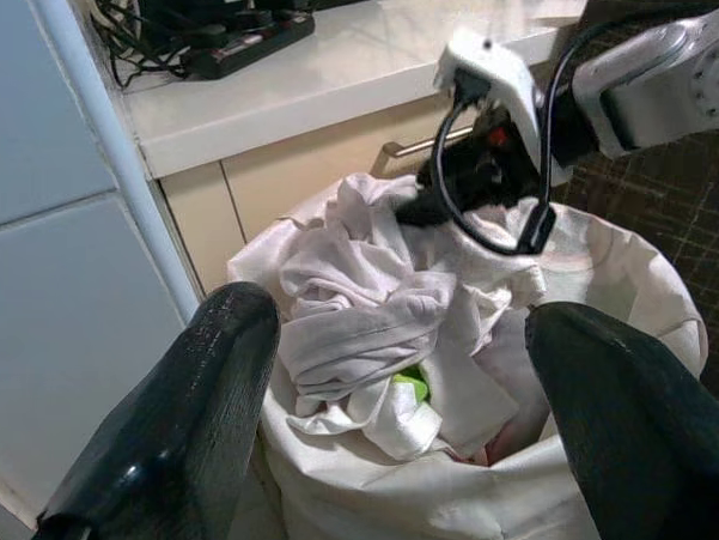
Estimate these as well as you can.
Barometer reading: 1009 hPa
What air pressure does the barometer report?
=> The barometer reports 1009 hPa.
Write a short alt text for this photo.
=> A robot arm reaches into a fabric basket of pale laundry beside a cabinet, seen between two dark gripper fingers.
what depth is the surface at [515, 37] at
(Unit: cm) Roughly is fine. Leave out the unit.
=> 61
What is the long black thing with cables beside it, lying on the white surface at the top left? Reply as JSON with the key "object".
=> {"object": "power strip"}
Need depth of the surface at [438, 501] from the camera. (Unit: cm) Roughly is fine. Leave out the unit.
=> 26
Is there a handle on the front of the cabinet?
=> Yes, there is a metal handle on the cabinet front.
